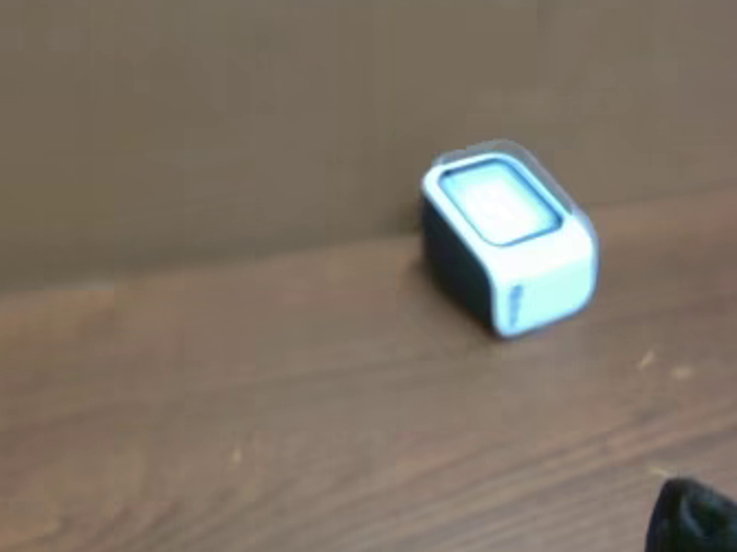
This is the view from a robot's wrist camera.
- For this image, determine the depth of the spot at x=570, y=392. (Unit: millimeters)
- Depth: 493 millimeters.
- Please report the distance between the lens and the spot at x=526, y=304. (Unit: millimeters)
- Looks like 530 millimeters.
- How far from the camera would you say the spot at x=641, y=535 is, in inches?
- It's roughly 3.8 inches from the lens.
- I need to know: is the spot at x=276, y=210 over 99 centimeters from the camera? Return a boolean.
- False
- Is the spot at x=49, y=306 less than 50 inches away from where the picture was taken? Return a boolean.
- True
